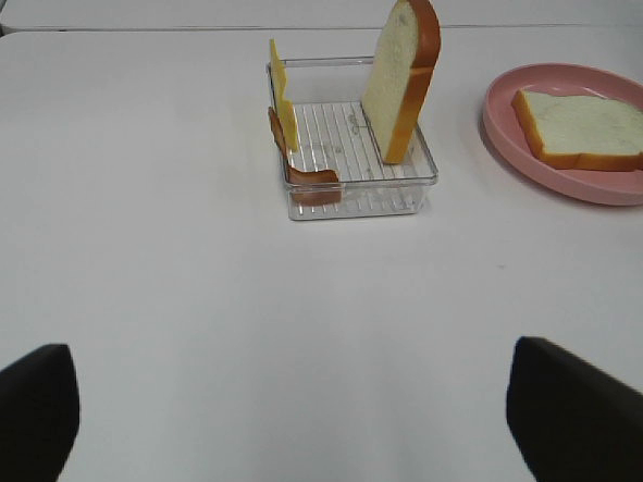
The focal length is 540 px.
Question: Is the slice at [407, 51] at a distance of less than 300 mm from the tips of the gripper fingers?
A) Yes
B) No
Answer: B

